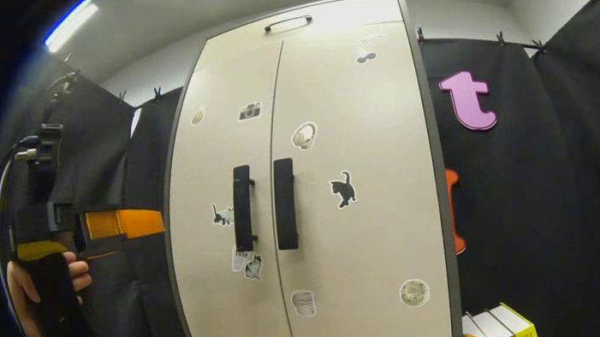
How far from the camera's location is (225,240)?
0.466 metres

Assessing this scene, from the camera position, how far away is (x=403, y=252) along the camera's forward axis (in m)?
0.345

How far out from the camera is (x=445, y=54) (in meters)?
0.916

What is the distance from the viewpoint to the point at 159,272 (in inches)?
30.70

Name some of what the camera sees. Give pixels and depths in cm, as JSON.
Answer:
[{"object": "cabinet", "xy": [311, 196], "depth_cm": 42.0}]

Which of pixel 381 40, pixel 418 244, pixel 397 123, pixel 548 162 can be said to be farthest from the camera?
pixel 548 162

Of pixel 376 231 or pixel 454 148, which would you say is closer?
pixel 376 231

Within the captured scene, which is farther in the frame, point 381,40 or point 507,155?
point 507,155

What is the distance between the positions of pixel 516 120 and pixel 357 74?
2.218ft

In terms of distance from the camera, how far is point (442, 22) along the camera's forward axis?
140.1 cm

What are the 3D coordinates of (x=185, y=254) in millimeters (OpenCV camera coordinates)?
(-248, 179, 503)

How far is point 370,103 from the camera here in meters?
0.431

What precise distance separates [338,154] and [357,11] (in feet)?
1.351

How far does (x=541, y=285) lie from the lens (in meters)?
0.509

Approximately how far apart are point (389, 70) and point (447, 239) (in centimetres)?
33.9

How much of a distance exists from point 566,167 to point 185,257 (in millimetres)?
1121

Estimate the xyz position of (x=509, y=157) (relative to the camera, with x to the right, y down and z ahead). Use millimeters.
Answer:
(661, -67, 692)

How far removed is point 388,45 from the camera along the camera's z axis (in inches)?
18.19
